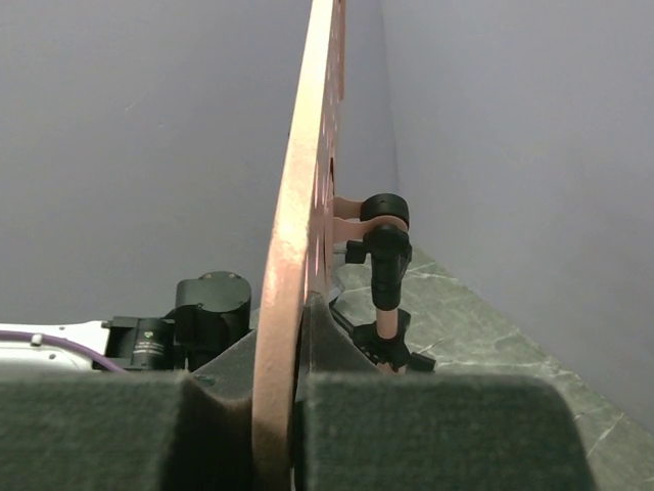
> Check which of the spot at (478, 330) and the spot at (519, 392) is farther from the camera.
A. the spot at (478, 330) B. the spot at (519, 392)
A
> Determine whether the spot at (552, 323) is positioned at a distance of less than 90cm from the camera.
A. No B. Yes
B
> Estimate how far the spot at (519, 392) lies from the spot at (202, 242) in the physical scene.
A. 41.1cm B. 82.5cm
B
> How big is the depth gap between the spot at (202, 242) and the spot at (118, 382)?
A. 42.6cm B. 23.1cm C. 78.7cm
C
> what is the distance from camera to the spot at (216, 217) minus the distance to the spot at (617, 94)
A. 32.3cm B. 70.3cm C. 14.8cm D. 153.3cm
A
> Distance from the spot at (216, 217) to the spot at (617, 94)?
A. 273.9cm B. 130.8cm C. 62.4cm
C
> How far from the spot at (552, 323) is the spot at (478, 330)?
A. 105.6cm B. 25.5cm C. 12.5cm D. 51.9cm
C
